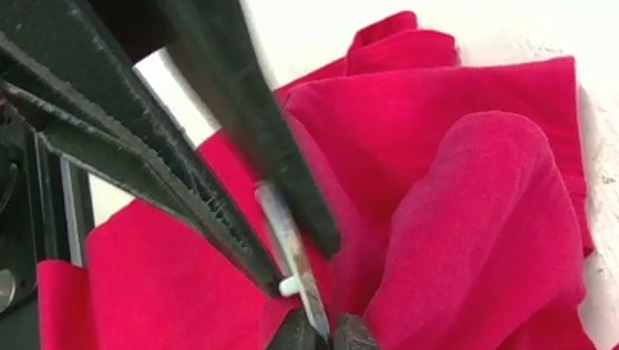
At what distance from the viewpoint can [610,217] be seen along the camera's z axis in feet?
0.871

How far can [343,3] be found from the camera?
0.385m

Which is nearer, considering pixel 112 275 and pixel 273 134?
pixel 273 134

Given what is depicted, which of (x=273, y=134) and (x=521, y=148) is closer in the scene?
(x=273, y=134)

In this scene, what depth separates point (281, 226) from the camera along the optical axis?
0.443 ft

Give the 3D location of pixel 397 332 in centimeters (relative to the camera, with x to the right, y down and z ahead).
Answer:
(2.3, 4.1, 17.1)

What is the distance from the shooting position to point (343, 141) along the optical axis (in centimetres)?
29.9

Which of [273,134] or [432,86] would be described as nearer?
[273,134]

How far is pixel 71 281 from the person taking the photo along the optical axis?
419mm

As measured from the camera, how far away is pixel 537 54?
12.20 inches

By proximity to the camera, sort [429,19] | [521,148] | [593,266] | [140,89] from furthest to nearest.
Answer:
1. [429,19]
2. [593,266]
3. [521,148]
4. [140,89]

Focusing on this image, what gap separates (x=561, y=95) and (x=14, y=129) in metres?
0.405

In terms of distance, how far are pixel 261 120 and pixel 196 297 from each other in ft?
0.826

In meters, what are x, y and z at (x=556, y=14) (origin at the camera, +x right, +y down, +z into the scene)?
(0.115, -0.073, 0.311)

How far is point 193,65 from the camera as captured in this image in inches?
5.31

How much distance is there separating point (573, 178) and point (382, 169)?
7.9cm

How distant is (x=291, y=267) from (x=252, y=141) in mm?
26

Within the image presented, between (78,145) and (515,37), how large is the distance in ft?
0.732

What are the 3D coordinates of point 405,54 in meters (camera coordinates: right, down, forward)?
(0.046, -0.057, 0.325)

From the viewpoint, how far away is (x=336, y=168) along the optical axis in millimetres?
296

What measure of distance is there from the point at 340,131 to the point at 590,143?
0.108m

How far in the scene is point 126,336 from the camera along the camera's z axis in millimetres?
385

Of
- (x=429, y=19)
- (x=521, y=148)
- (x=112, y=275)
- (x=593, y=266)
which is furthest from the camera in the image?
(x=112, y=275)
